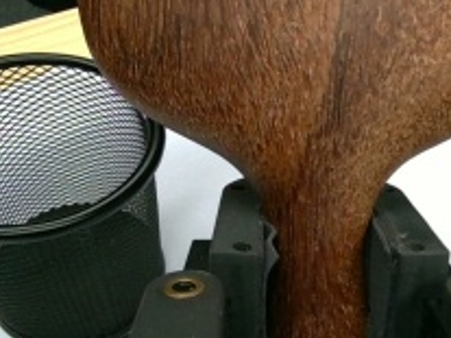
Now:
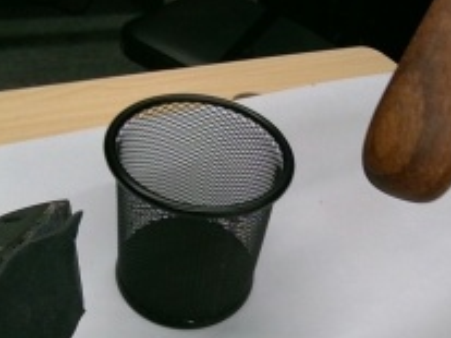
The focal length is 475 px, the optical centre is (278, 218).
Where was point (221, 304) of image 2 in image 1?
[116, 314]
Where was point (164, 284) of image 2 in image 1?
[32, 311]
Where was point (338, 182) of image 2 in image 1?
hidden
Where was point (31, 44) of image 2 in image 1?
out of view
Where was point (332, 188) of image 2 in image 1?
hidden
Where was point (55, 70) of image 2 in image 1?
out of view
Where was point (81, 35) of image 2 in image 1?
out of view
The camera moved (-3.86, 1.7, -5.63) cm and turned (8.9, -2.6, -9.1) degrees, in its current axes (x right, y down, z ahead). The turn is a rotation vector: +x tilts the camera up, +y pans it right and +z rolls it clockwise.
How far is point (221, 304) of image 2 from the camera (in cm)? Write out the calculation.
Same point in image 1: (116, 314)
Lens distortion: small
Corrected for the turn = (116, 314) rotated by (-8.9, 2.6, 9.1) degrees = (114, 365)
Parallax in x = 114 − 221 = -107 px
Pixels from centre = 114 − 278 = -164 px
Depth = (focal length × move right − pixels from centre × move ahead) ÷ parallax = (475 × (-3.86) − (-164) × (-5.63)) ÷ (-107) = (-1833.5 − 923.32) ÷ (-107) = -2756.82 ÷ (-107) = 25.8 cm
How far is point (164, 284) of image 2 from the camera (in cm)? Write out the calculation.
Same point in image 1: (32, 311)
Lens distortion: small
Corrected for the turn = (32, 311) rotated by (-8.9, 2.6, 9.1) degrees = (33, 347)
Parallax in x = 33 − 164 = -131 px
Pixels from centre = 33 − 278 = -245 px
Depth = (focal length × move right − pixels from centre × move ahead) ÷ parallax = (475 × (-3.86) − (-245) × (-5.63)) ÷ (-131) = (-1833.5 − 1379.35) ÷ (-131) = -3212.85 ÷ (-131) = 24.5 cm
